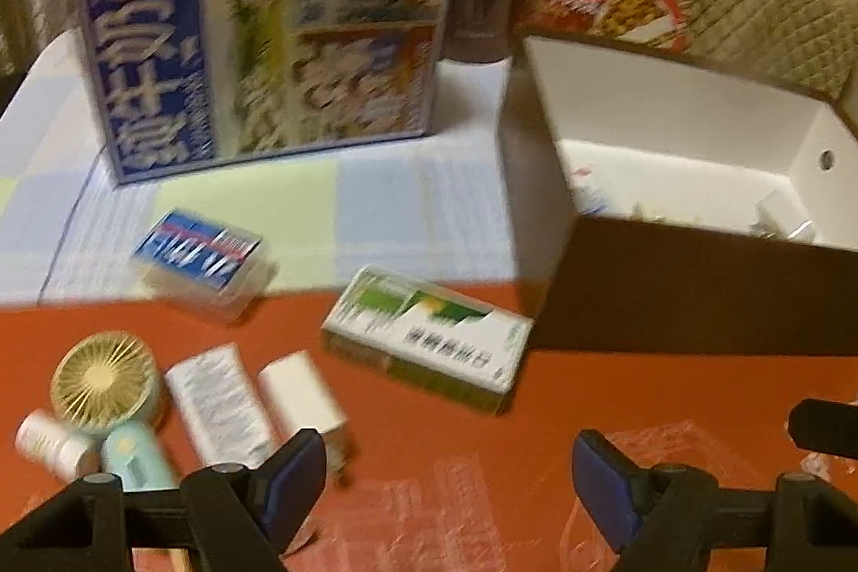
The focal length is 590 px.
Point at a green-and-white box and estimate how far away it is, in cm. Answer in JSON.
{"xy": [427, 337], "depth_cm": 34.4}
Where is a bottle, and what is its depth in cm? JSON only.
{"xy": [45, 442], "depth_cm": 26.0}
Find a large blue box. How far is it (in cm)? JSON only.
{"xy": [264, 24], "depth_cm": 37.1}
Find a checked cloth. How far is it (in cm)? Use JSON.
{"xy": [388, 207], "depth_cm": 45.2}
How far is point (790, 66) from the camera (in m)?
0.77
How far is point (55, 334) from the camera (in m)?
0.33
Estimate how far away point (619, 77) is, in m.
0.49
